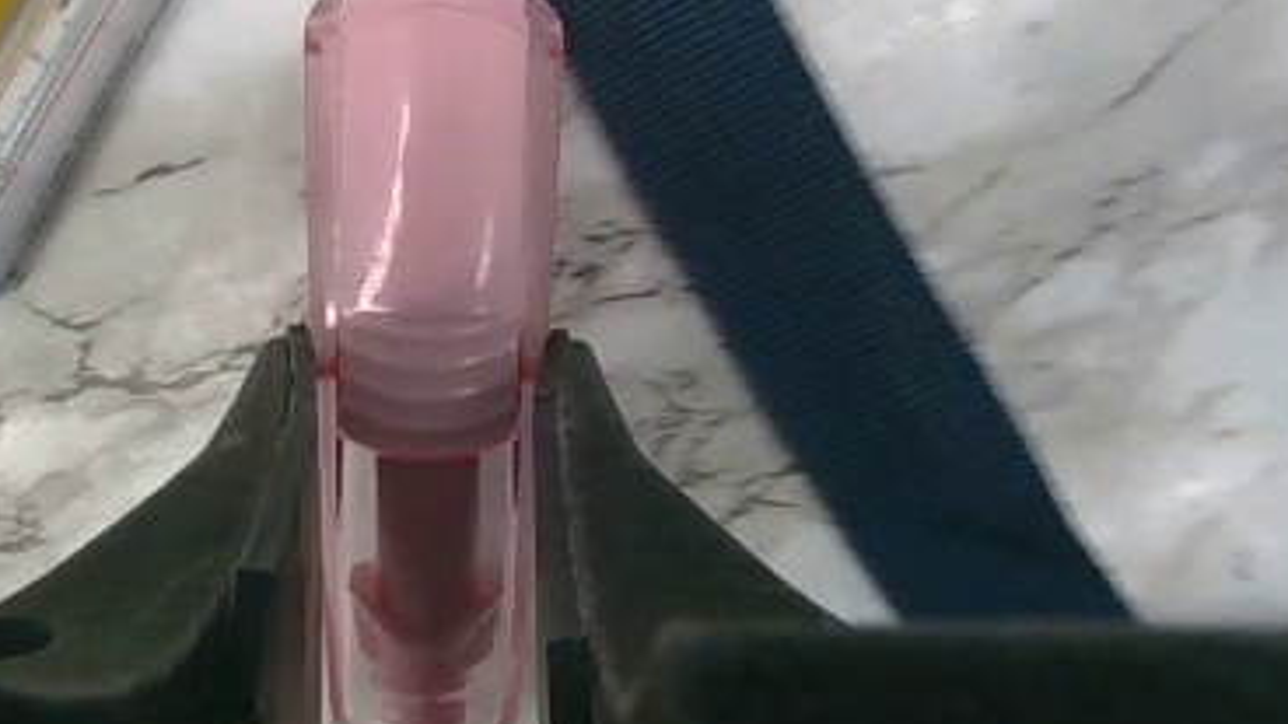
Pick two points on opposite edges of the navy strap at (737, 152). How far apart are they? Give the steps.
Physical size ~ 2.5 cm
Endpoints: (642, 206), (828, 101)
Size in pixels = sqrt((828 - 642)**2 + (206 - 101)**2) = 214 px
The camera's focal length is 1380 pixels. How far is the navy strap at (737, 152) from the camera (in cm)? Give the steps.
Depth = focal length * physical size / size in pixels = 1380 * 2.5 / 214 = 16.1 cm
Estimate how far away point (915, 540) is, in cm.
16.1
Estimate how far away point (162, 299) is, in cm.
16.5
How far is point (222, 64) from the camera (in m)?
0.164
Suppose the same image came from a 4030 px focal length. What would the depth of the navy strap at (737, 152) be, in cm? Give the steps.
Depth = focal length * physical size / size in pixels = 4030 * 2.5 / 214 = 47.1 cm
